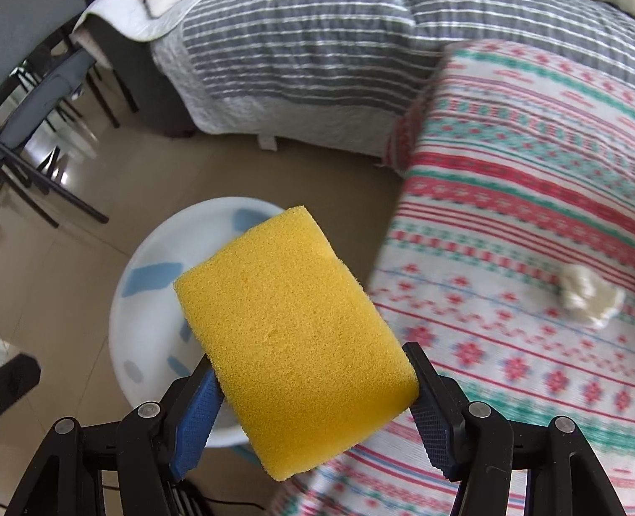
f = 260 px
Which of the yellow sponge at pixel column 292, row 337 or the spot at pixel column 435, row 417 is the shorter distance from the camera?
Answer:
The spot at pixel column 435, row 417
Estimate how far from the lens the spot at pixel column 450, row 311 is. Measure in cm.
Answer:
Around 14.5 cm
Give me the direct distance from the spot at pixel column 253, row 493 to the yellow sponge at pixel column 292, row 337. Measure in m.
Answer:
Around 0.477 m
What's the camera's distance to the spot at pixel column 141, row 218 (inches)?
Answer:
Around 28.0 in
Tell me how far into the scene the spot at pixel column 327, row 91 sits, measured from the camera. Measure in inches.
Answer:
Around 16.1 in
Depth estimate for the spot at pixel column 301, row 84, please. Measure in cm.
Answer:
Around 41.3 cm
